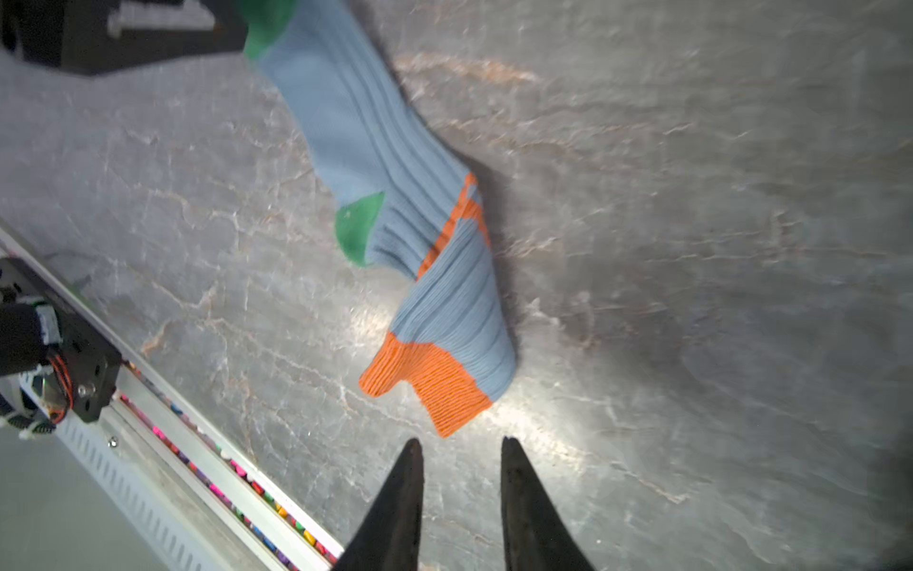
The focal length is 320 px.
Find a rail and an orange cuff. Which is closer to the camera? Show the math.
Rail: pixel (198, 445), depth ~ 25.8 cm
Orange cuff: pixel (435, 381), depth ~ 17.7 cm
Depths: 17.7 < 25.8
Answer: orange cuff
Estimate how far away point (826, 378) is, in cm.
13.6
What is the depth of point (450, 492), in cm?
18.9
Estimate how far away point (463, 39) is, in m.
0.181
